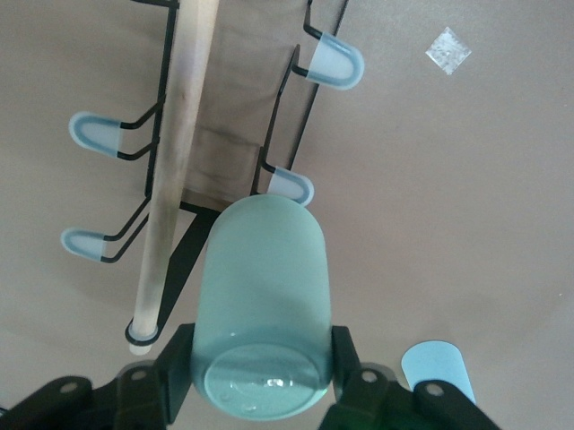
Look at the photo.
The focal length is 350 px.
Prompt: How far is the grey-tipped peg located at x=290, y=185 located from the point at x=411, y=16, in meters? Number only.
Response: 0.193

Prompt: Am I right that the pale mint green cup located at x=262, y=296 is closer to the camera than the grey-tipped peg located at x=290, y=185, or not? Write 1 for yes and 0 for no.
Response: 1

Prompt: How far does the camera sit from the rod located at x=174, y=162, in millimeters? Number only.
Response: 153

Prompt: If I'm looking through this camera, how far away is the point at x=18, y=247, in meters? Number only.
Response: 0.395

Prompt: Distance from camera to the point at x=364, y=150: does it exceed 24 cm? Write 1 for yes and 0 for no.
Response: 1

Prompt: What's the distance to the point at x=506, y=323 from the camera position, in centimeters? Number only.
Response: 41.3

